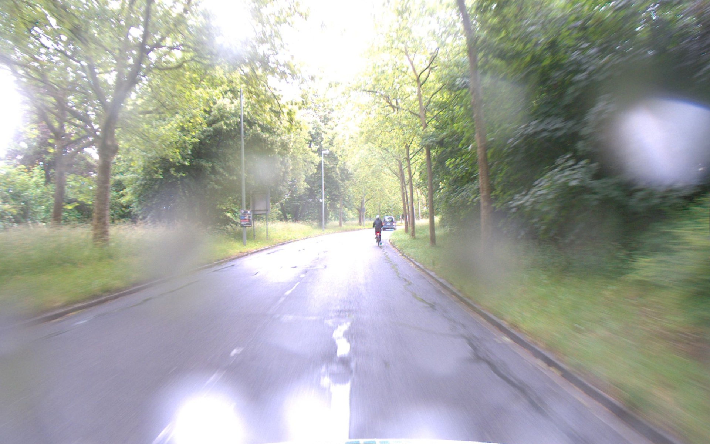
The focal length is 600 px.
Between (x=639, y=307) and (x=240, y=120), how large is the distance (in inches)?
1246

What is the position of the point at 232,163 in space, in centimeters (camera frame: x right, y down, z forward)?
(-777, -318, 3616)

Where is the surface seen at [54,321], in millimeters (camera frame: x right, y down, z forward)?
(-4980, 1597, 9723)

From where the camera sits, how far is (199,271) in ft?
61.5

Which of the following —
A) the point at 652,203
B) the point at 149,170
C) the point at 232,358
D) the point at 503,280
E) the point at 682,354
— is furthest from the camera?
the point at 149,170

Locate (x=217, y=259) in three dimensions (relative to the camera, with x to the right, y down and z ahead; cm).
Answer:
(-525, 146, 2194)

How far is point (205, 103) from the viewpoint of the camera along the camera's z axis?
31.5 metres

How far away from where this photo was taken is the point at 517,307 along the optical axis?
8.91 m

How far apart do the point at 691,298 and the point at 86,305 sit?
32.6 ft

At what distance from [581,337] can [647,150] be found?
19.7 ft

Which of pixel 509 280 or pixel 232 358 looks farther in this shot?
pixel 509 280

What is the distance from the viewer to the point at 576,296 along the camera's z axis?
877cm

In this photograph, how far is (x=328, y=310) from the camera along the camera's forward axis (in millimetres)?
10389

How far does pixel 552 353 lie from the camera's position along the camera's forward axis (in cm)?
673

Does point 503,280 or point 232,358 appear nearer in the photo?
point 232,358

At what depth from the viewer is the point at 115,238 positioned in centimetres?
2299

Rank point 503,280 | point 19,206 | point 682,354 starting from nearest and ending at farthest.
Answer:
point 682,354 < point 503,280 < point 19,206

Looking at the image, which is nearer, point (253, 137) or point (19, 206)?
point (253, 137)

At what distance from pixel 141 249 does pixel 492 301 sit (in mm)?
15569

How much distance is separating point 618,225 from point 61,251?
1574cm

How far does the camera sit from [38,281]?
13207 millimetres

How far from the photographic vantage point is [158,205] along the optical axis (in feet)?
116

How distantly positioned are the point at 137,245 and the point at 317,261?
702 centimetres
